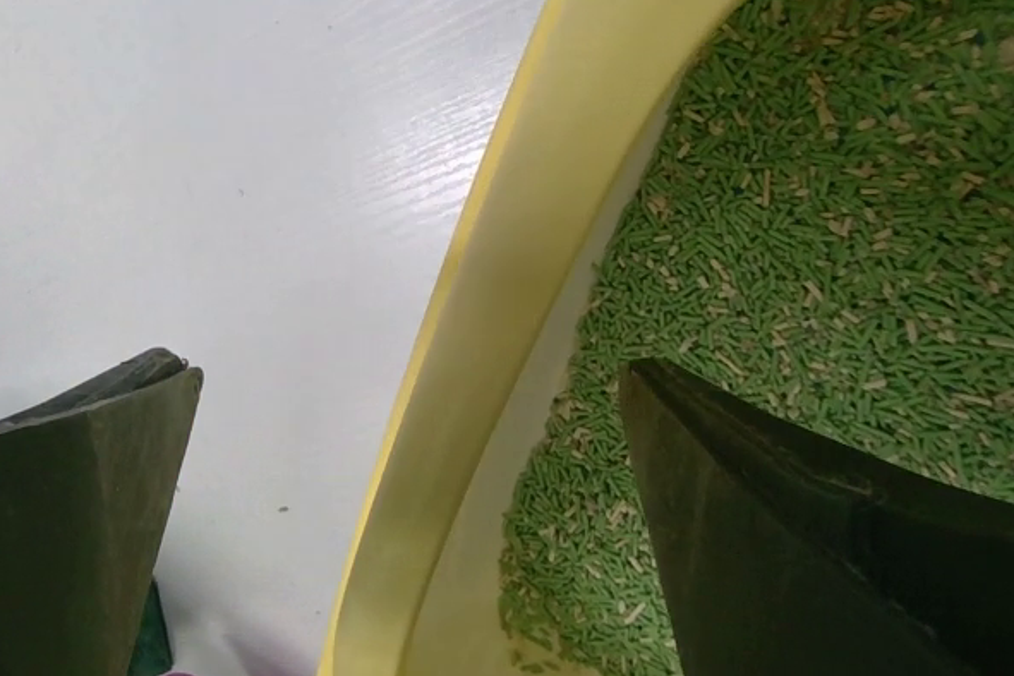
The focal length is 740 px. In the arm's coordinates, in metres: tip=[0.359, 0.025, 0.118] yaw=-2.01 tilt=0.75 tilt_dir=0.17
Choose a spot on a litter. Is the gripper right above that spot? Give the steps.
Litter: pixel (898, 158)
Going straight down, the gripper lands at: (439, 342)
Offset right in the image ≈ 0.087 m
Offset up in the image ≈ 0.038 m
Image right, in the arm's axes = (cos(yaw), sin(yaw)) = (cos(-2.01), sin(-2.01)) = (-0.425, -0.905)
Image up, in the arm's axes = (-sin(yaw), cos(yaw)) = (0.905, -0.425)
Move = offset right × image right + offset up × image up = 0.087 × (-0.425, -0.905) + 0.038 × (0.905, -0.425) = (-0.003, -0.095) m
New position = tip + move = (0.359, 0.025) + (-0.003, -0.095) = (0.356, -0.070) m
Distance to move = √((-0.003)² + (-0.095)²) = 0.095 m
Lined up (within 0.02 m)? 0.095 ≥ 0.02, so no
